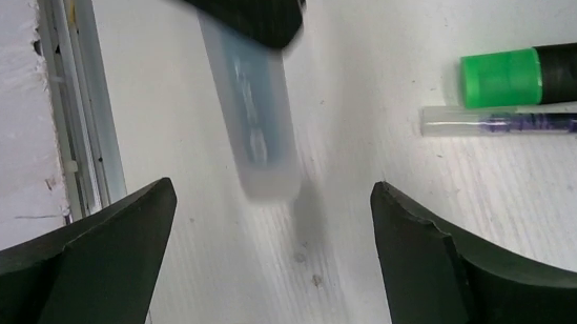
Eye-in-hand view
Question: If the green highlighter at [573, 72] were slid sideways to the farther side edge of the photo, which edge would it reach, right or left?
Answer: left

Question: Is the gripper's left side, from the camera's view, the side facing the green highlighter at [573, 72]?
Answer: no

